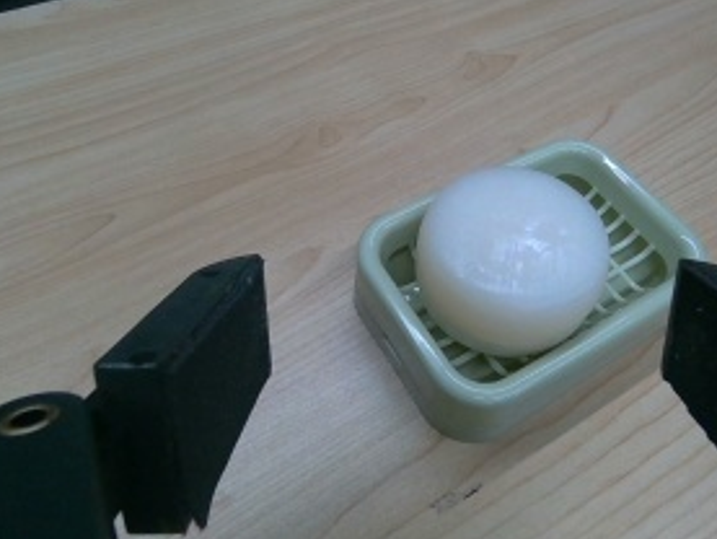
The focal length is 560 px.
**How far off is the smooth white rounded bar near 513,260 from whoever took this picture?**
177 millimeters

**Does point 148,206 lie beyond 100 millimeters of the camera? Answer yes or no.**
yes

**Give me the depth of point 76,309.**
230 millimeters

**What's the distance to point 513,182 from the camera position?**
193 millimeters

